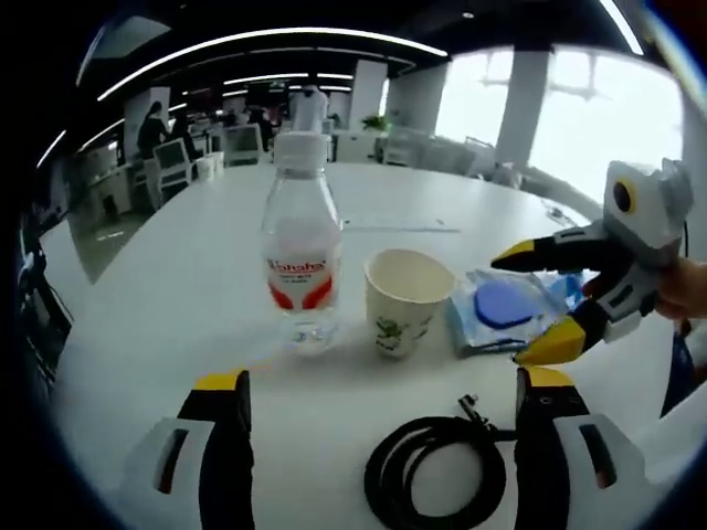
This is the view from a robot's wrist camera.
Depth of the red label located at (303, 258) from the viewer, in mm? Approximately 135 mm
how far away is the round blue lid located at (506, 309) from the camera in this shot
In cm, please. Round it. Approximately 27 cm
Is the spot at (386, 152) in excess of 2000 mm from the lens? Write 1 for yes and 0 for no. 1
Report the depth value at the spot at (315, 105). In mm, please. Approximately 1988 mm
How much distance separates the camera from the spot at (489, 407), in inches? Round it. Approximately 7 in
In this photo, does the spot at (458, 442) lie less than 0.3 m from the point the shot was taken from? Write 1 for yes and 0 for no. 1
